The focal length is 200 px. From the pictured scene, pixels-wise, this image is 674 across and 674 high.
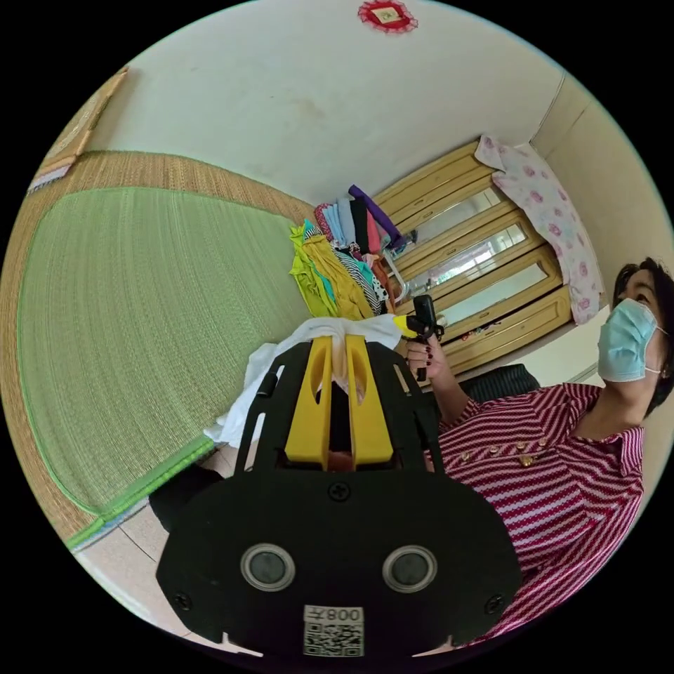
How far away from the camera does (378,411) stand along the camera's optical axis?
0.250 ft

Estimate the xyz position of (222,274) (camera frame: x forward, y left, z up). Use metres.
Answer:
(0.476, 0.331, 0.193)

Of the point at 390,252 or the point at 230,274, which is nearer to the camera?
the point at 230,274

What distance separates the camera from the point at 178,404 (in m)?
0.278

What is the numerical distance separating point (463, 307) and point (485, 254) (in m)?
0.526

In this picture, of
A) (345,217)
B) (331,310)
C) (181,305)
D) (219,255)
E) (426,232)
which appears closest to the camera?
(181,305)

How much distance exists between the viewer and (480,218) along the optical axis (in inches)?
48.05

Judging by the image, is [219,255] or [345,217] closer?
[219,255]

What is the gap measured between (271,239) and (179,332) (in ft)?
1.934

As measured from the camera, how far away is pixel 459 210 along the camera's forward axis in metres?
1.304

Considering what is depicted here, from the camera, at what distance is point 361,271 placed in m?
0.981

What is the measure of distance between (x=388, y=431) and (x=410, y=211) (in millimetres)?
1939

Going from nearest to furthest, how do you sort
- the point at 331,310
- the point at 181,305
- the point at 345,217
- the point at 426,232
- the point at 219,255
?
the point at 181,305 < the point at 219,255 < the point at 331,310 < the point at 345,217 < the point at 426,232

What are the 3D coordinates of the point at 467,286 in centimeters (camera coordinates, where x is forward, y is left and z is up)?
(145.9, -110.7, 49.9)

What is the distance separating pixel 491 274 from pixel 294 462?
193.3 cm

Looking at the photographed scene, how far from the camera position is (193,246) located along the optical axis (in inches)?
16.51

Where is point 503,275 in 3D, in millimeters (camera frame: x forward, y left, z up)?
(1277, -1395, 581)

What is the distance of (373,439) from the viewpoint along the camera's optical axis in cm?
6.6

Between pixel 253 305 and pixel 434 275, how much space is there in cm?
161.8

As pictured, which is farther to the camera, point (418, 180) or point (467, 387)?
point (418, 180)

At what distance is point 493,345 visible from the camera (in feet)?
4.900

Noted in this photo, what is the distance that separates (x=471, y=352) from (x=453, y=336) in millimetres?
260

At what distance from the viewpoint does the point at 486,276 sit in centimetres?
135.6
